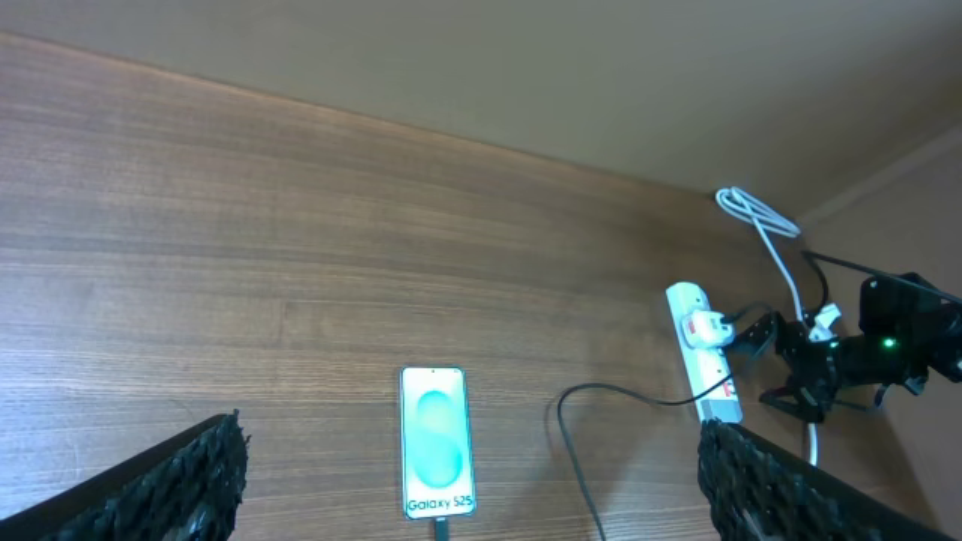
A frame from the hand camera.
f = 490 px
Question: does the gripper need to shift left to line up with the phone
Answer yes or no.
Answer: yes

Question: Give me the depth of the phone.
Answer: 0.49 meters

